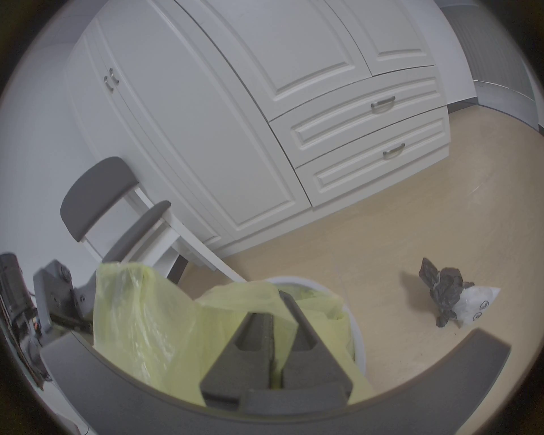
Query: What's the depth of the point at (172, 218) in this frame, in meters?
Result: approximately 0.319 meters
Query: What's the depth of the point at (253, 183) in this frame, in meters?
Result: approximately 0.544 meters
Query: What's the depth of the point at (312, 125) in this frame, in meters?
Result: approximately 0.417 meters
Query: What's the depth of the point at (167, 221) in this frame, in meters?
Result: approximately 0.309 meters
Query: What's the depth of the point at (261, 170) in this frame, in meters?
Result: approximately 0.514 meters
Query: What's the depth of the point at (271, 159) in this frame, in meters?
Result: approximately 0.489 meters
